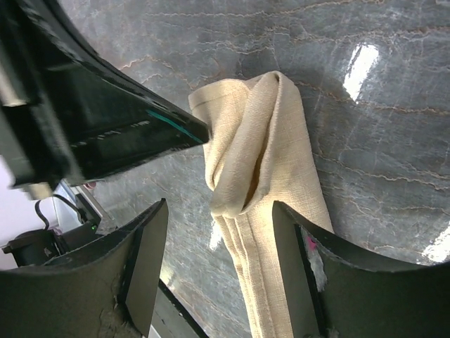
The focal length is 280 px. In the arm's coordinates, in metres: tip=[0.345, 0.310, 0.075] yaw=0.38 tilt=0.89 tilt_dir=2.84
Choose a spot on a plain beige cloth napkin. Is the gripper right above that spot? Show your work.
Plain beige cloth napkin: pixel (258, 155)
Where the gripper would land: (220, 208)
Offset right in the image ≈ 0.007 m
Offset up in the image ≈ 0.025 m
Image right, in the arm's axes = (cos(yaw), sin(yaw)) = (cos(0.38), sin(0.38)) = (0.929, 0.371)
Image up, in the arm's axes = (-sin(yaw), cos(yaw)) = (-0.371, 0.929)
Move = offset right × image right + offset up × image up = 0.007 × (0.929, 0.371) + 0.025 × (-0.371, 0.929) = (-0.003, 0.026) m
Goal = tip + move = (0.345, 0.310) + (-0.003, 0.026) = (0.342, 0.336) m
Distance to move = √((-0.003)² + 0.026²) = 0.026 m
Lined up (within 0.02 m)? 0.026 ≥ 0.02, so no
